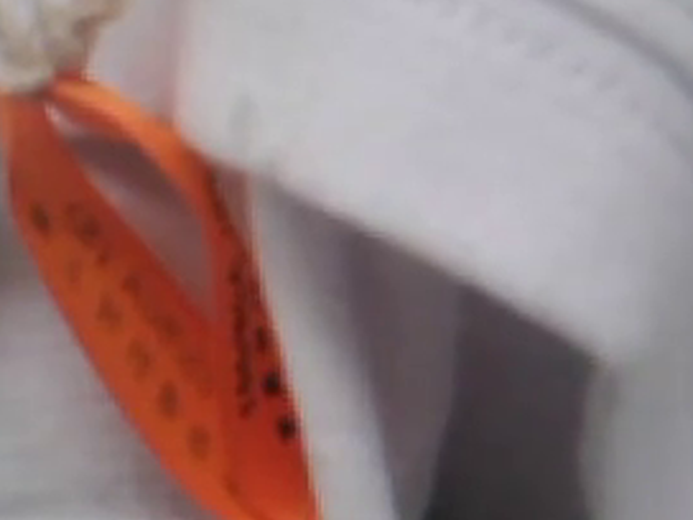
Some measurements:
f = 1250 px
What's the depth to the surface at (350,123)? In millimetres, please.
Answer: The surface at (350,123) sits about 86 millimetres away.
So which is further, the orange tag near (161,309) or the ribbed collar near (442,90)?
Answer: The orange tag is the more distant one.
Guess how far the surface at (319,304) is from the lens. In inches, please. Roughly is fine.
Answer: The surface at (319,304) sits about 4 inches away.
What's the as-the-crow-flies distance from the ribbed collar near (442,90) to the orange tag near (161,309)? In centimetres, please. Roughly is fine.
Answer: roughly 4 centimetres
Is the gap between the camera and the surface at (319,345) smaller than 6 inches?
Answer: Yes.
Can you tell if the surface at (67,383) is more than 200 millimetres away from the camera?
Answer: No.
